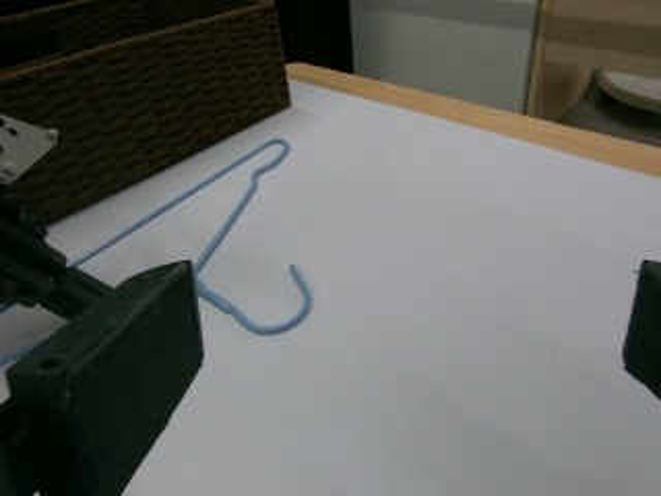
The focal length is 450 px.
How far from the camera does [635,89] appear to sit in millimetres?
1488

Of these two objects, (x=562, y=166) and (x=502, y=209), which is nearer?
(x=502, y=209)

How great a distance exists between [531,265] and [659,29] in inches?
46.89

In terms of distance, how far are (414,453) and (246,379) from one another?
0.343 feet

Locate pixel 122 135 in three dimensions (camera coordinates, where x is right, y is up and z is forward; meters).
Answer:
(-0.190, 0.104, 0.429)

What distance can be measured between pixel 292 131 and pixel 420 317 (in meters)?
0.30

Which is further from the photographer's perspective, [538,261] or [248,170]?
[248,170]

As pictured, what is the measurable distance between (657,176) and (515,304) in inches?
8.75

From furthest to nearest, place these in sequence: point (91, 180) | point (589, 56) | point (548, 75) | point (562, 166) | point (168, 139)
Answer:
point (548, 75) → point (589, 56) → point (168, 139) → point (91, 180) → point (562, 166)

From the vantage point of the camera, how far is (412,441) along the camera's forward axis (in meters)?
0.22

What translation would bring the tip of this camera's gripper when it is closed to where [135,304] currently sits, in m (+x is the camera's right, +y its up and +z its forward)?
(-0.051, -0.001, -0.035)

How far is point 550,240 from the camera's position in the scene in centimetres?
31.5

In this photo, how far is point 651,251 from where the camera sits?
293 millimetres

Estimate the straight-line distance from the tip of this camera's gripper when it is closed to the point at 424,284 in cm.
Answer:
19.5

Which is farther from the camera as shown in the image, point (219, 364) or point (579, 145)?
point (579, 145)

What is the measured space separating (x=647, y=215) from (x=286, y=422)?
0.30m

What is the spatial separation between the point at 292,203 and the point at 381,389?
0.654 feet

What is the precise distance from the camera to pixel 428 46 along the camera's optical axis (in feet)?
4.81

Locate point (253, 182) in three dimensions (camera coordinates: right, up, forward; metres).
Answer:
(-0.071, 0.061, 0.428)

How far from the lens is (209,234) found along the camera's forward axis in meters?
0.38

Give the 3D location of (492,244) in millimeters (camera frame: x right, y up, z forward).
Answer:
(119, 2, 320)

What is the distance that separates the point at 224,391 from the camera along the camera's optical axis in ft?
0.85

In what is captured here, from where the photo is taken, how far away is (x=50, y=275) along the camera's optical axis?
289 mm

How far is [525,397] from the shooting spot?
0.23 m

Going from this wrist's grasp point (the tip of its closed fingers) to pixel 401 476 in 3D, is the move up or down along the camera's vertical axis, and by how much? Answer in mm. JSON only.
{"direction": "down", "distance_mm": 100}

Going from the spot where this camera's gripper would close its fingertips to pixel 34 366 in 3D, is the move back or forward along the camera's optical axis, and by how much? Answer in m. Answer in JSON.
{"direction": "back", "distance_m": 0.050}

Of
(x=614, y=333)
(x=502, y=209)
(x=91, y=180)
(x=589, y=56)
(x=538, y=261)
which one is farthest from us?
(x=589, y=56)
